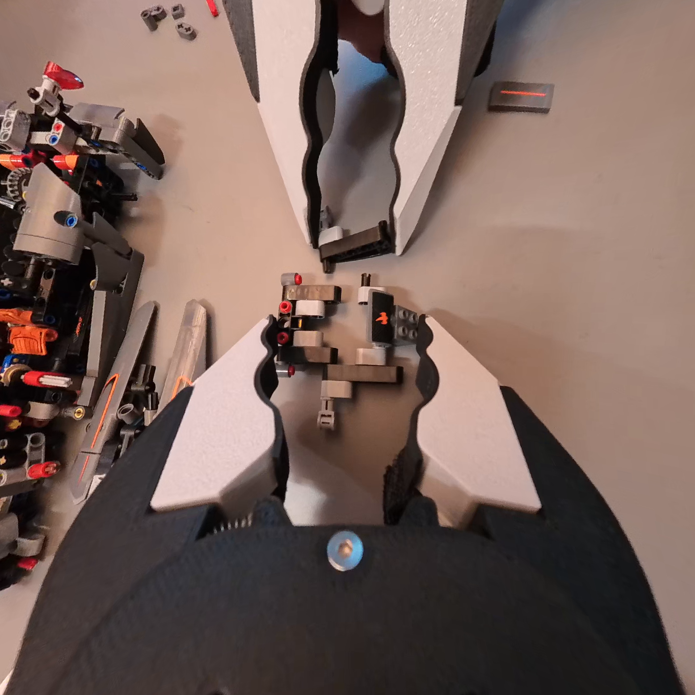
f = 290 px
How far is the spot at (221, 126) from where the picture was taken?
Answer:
19.3 cm.
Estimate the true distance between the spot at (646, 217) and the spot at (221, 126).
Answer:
25.2 cm.
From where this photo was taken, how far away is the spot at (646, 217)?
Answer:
14.7 cm.
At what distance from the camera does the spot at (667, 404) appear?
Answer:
13.2 cm.
